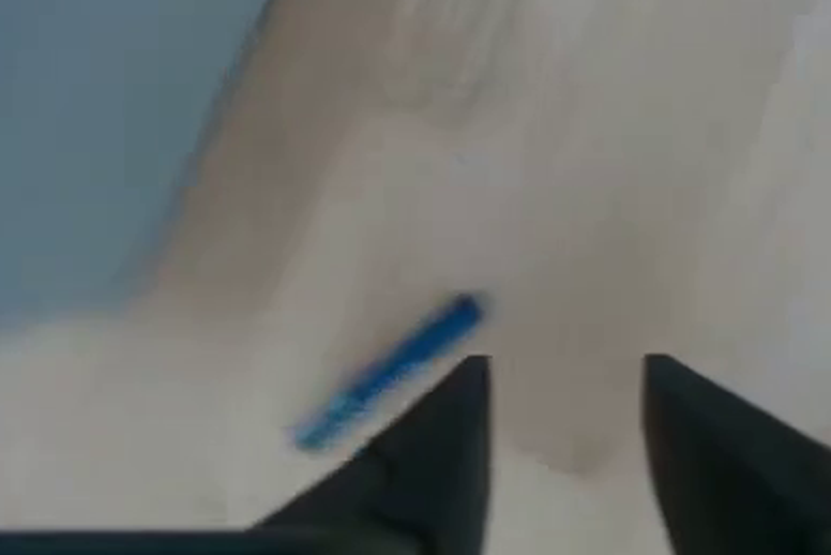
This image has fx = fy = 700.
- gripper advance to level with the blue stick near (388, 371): 2.0 in
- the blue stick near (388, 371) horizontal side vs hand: left
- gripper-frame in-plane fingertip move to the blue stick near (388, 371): left: 1.5 in; down: 1.0 in
